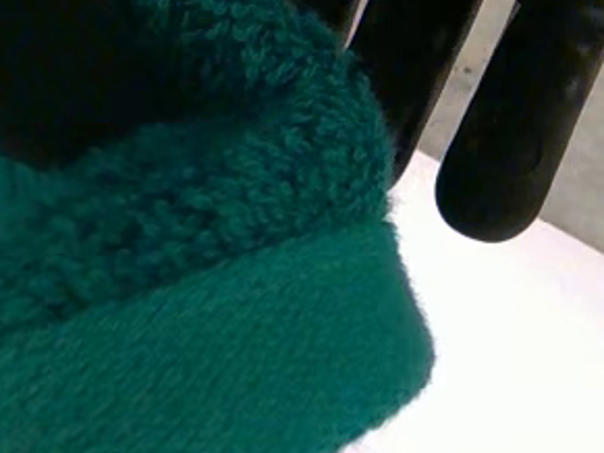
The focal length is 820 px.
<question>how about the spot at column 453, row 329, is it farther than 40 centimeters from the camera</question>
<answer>Yep</answer>
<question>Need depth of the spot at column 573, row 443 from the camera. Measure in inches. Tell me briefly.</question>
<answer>The spot at column 573, row 443 appears at a camera distance of 17.1 inches.</answer>
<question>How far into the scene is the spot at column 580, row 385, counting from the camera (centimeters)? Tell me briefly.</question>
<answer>The z-distance from the camera to the spot at column 580, row 385 is 48.7 centimeters.</answer>
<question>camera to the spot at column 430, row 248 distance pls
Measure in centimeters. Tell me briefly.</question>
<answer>The camera sees the spot at column 430, row 248 at a depth of 55.5 centimeters.</answer>
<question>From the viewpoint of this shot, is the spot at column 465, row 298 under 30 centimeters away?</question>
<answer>Nope</answer>
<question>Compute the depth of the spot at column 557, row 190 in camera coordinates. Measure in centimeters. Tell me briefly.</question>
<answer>The spot at column 557, row 190 lies at roughly 67.8 centimeters from the camera.</answer>
